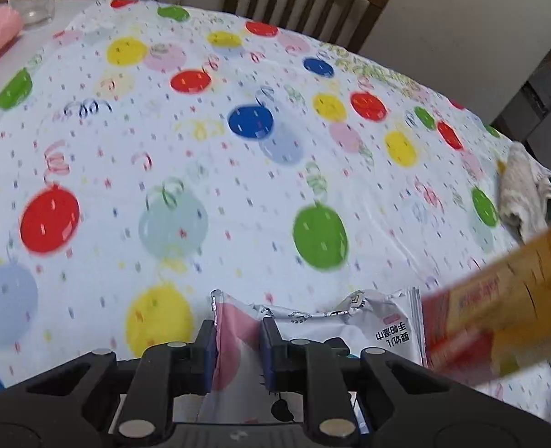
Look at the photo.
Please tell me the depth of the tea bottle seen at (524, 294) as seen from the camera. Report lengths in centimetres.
13.2 cm

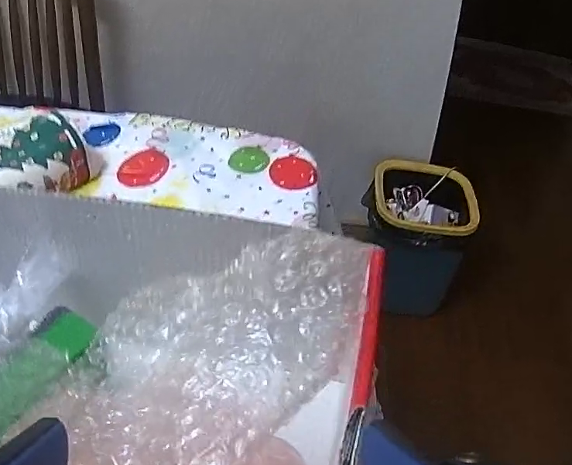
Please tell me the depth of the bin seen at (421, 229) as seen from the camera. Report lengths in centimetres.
115.7 cm

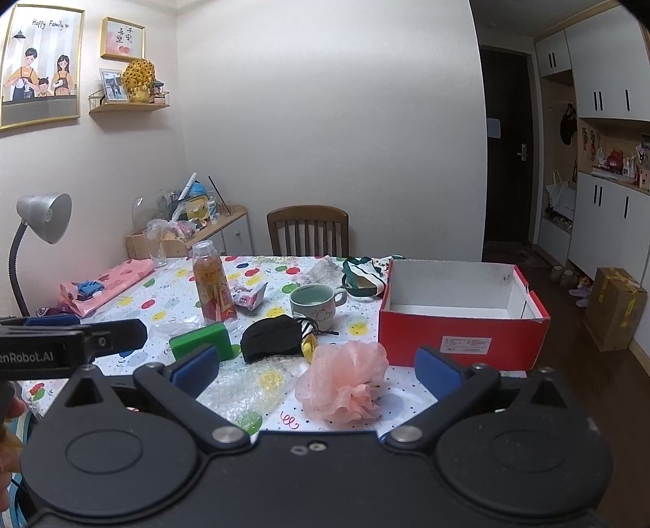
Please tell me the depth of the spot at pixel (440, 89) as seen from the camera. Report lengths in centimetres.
116.4 cm

